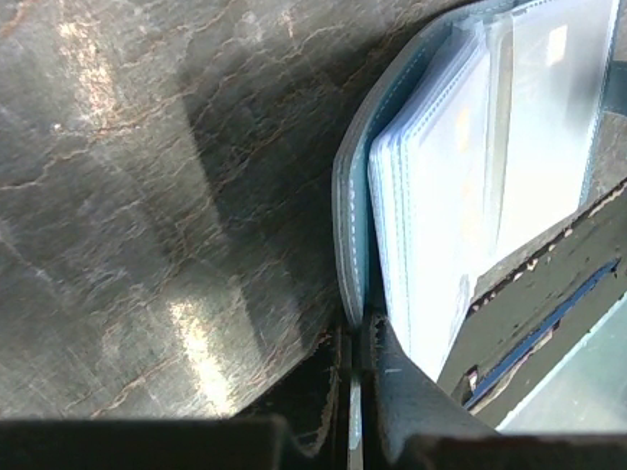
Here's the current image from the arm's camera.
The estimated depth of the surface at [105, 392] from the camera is 13.2 cm.
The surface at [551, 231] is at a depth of 26.2 cm.
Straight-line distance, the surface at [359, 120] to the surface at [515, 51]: 6.8 cm.
